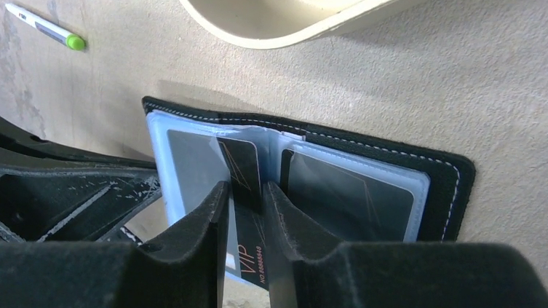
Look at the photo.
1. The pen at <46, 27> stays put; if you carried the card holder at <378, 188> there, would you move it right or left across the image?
left
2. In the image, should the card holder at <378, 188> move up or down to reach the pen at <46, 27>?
up
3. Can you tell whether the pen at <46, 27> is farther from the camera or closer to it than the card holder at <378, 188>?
farther
